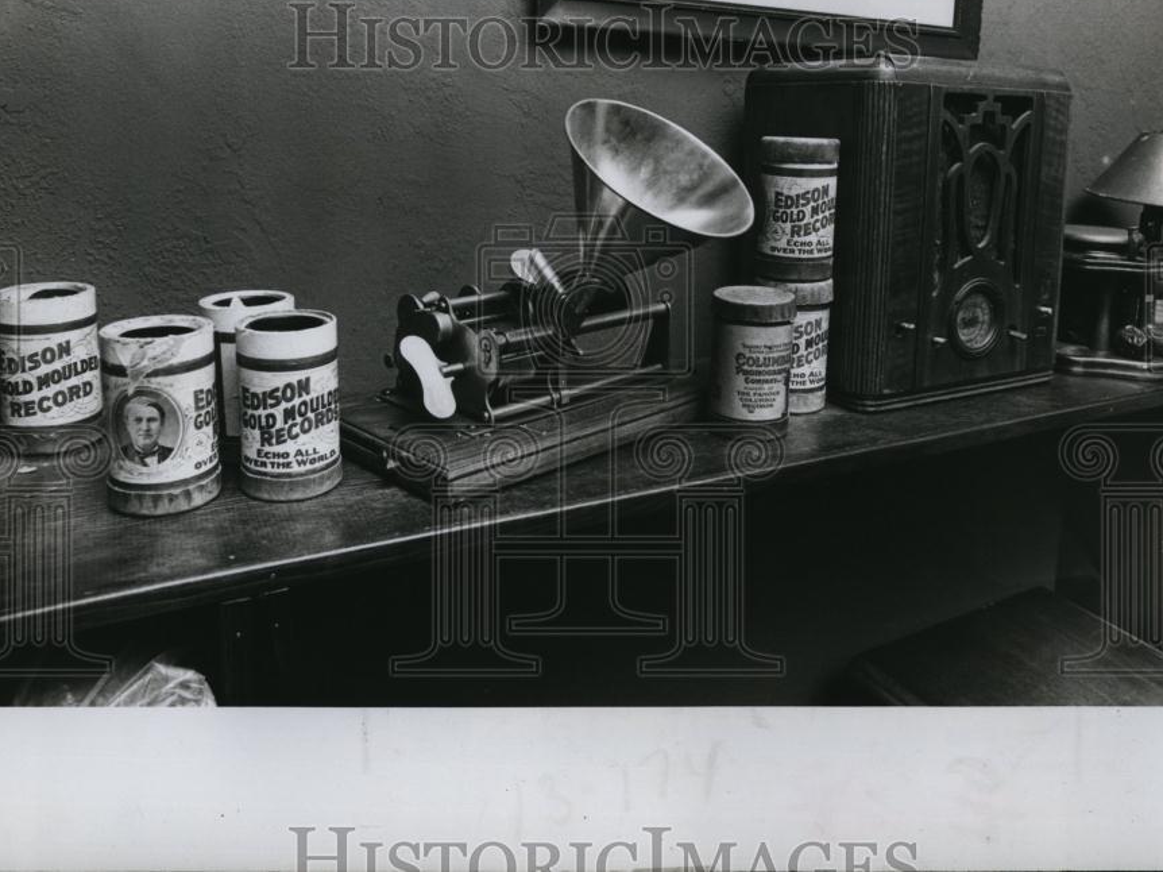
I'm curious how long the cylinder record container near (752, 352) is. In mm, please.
117

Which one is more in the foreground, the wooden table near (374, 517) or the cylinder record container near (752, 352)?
wooden table

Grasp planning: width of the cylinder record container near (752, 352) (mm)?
69

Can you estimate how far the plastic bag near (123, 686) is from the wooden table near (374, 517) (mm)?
246

